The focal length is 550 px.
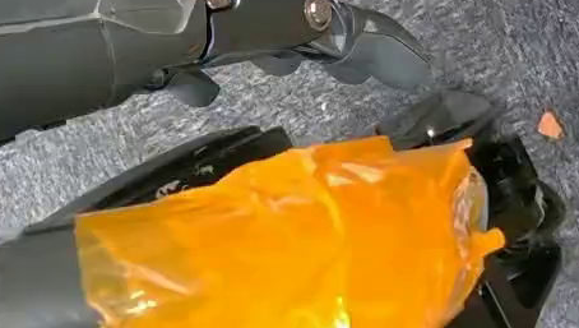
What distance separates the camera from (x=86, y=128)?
2.803 ft

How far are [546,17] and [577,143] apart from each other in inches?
5.81

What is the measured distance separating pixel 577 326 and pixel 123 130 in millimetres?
686

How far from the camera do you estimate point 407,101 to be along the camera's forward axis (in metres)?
0.688

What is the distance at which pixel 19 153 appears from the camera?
905mm

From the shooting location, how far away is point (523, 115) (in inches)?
25.43

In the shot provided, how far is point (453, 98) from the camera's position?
0.663 metres

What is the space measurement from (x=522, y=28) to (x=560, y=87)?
0.080 meters

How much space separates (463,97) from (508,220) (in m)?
0.442

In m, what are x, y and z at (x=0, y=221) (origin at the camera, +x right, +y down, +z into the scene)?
(-0.507, 0.101, 0.949)

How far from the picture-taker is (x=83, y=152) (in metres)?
0.867

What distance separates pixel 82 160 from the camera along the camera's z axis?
0.870 meters

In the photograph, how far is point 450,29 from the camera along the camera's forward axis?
2.154 ft

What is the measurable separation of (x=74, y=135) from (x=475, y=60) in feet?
1.970

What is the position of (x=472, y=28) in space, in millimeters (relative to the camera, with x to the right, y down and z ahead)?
(212, -156, 648)

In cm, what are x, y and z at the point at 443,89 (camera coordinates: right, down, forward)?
(18.6, -8.8, 67.1)

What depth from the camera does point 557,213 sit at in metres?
0.276
